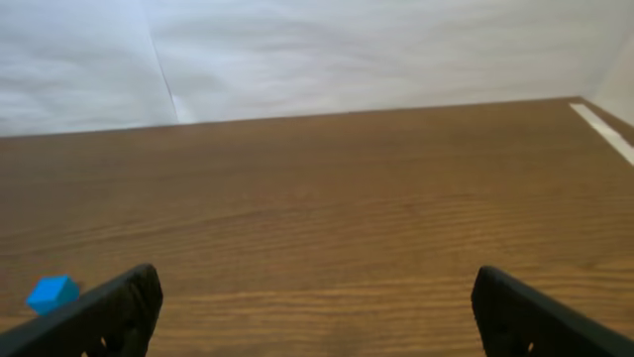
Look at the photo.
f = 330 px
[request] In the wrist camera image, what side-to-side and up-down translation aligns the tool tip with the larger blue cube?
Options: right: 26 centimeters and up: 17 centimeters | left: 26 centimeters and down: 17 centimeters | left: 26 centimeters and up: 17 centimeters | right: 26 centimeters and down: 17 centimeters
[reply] left: 26 centimeters and down: 17 centimeters
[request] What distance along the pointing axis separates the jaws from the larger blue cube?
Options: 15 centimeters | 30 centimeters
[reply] 15 centimeters
